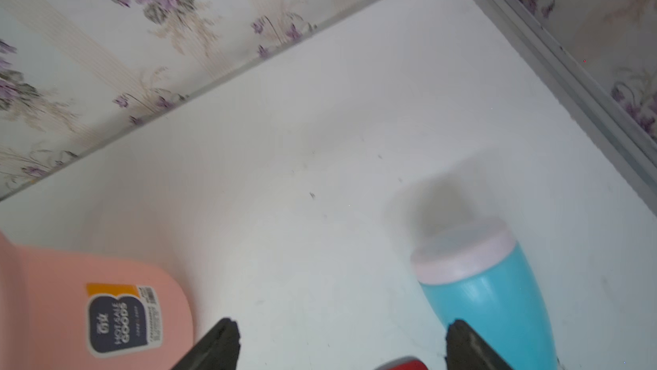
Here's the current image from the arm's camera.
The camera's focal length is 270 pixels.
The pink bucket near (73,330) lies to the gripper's left.
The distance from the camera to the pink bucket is seven inches.
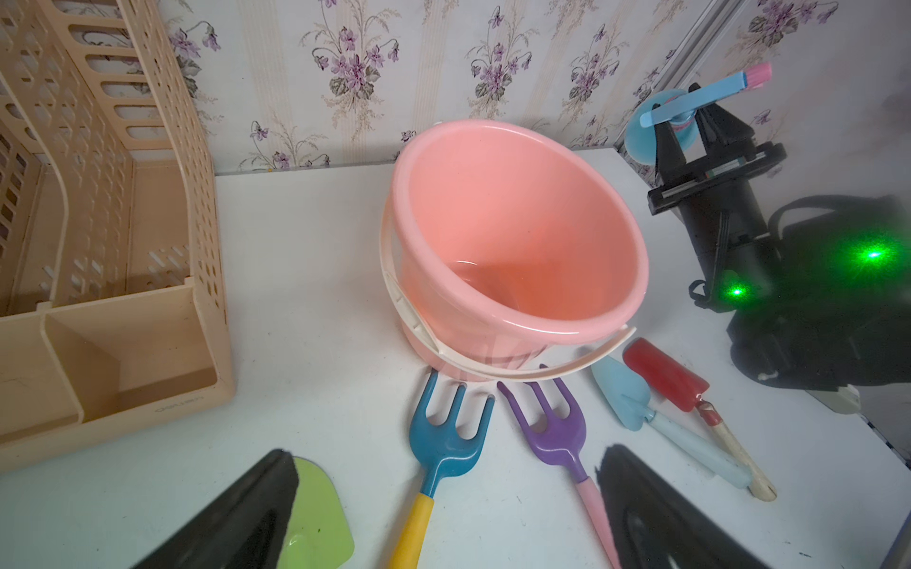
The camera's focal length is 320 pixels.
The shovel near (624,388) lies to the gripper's right.
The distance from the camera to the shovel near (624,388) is sixteen inches.
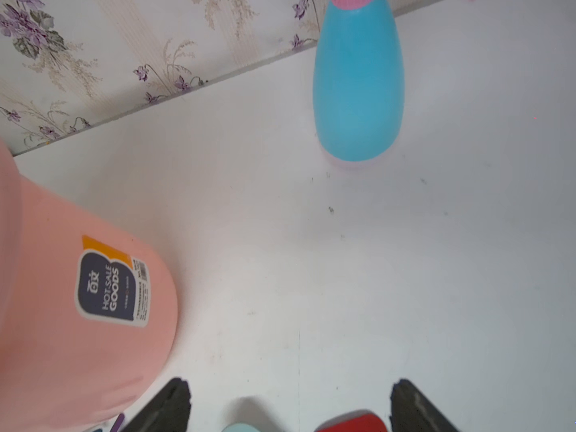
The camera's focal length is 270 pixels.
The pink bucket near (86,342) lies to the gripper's left.
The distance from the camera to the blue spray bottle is eight inches.
